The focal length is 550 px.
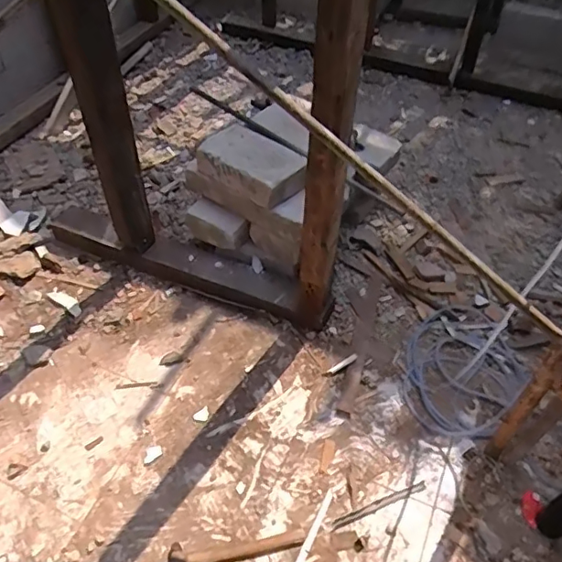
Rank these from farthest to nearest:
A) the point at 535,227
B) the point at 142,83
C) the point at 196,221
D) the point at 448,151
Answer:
the point at 142,83 > the point at 448,151 > the point at 535,227 > the point at 196,221

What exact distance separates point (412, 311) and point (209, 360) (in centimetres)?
66.6

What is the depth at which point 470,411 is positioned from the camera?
59.90 inches

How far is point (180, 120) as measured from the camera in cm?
250.8

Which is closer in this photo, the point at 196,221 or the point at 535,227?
the point at 196,221

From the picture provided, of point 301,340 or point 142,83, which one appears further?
point 142,83

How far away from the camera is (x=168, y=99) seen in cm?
252.5

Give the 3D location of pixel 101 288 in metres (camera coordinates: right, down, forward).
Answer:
(-0.595, 0.026, 1.813)

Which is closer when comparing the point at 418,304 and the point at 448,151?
the point at 418,304

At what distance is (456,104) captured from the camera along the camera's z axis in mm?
2681

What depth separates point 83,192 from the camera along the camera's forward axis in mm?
2082

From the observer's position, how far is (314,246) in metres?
1.462

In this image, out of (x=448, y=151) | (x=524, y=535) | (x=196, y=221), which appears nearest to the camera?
(x=524, y=535)

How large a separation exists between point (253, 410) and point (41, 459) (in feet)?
1.858

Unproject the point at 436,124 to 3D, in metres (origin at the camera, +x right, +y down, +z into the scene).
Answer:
(0.728, -0.736, 2.569)

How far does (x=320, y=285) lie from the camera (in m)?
1.527

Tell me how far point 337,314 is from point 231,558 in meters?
0.780

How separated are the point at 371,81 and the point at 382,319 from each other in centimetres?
153.1

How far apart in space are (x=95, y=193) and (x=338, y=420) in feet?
4.151

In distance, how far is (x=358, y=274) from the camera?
189.2 cm

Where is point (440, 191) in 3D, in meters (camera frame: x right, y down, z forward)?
(0.651, -0.364, 2.231)

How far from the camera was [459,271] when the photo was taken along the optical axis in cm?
191.0

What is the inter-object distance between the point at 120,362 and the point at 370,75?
77.12 inches
